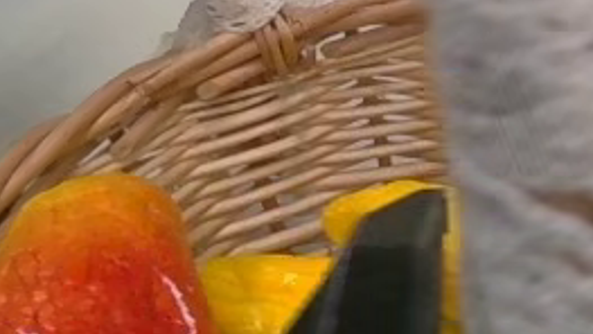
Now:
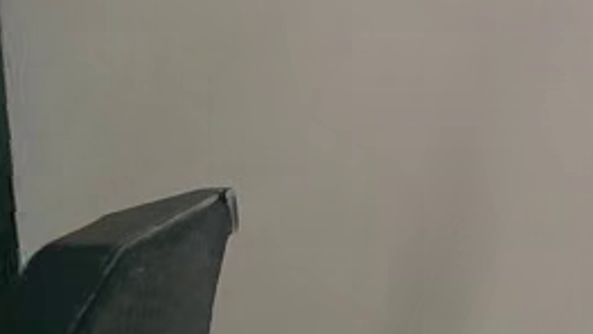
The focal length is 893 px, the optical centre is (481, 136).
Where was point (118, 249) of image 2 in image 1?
on the gripper
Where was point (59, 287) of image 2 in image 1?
on the gripper
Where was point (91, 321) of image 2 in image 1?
on the gripper
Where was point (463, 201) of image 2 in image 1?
out of view
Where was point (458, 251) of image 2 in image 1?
out of view
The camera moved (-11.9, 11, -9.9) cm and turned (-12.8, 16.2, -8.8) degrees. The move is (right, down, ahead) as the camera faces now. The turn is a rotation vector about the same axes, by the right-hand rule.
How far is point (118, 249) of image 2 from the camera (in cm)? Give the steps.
Same point in image 1: it moves with the camera, so can't triangulate
Depth by eye ≈ 7.4 cm
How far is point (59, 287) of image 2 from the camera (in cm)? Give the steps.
Same point in image 1: it moves with the camera, so can't triangulate
Depth by eye ≈ 6.9 cm
